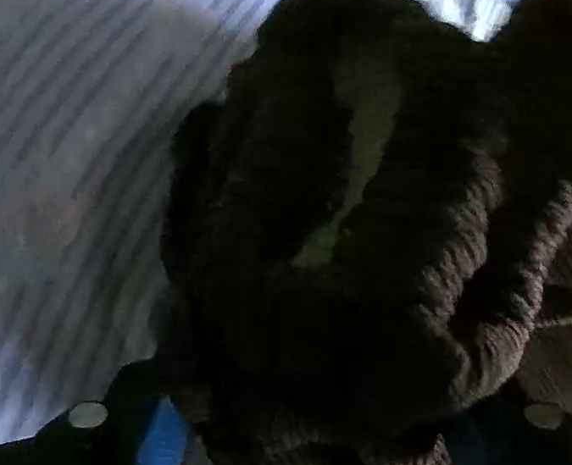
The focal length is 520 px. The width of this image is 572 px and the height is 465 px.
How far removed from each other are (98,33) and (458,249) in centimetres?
12.9

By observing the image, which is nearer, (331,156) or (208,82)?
(331,156)

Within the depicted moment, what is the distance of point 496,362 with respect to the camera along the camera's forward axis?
0.256ft

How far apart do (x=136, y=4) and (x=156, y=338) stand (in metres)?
0.108

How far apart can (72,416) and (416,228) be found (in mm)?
67

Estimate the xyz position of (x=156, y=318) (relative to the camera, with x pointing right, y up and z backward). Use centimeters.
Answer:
(-3.6, -2.4, -14.2)

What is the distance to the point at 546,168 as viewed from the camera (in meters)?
0.084

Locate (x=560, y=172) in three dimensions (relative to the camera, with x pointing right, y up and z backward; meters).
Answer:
(0.048, 0.010, -0.082)

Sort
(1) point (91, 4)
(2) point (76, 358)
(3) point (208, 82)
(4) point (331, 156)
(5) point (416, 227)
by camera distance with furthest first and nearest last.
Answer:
(3) point (208, 82)
(1) point (91, 4)
(2) point (76, 358)
(4) point (331, 156)
(5) point (416, 227)

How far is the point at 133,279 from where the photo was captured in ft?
0.462

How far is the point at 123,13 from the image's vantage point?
155mm

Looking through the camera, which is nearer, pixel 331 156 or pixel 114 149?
pixel 331 156

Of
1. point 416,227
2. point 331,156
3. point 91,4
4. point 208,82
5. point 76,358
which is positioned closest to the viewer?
point 416,227

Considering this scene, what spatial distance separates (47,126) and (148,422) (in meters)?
0.091

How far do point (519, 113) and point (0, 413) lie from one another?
0.136 metres

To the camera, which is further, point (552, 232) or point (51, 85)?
point (51, 85)

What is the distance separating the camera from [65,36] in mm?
142

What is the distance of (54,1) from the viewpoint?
14.1 centimetres

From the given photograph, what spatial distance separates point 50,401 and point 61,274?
0.111 ft

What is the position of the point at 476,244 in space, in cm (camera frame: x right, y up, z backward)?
(3.0, -0.2, -8.0)

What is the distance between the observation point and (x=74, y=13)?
0.145 meters

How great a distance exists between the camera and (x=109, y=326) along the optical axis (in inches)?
5.27

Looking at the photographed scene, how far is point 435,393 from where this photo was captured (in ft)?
0.245
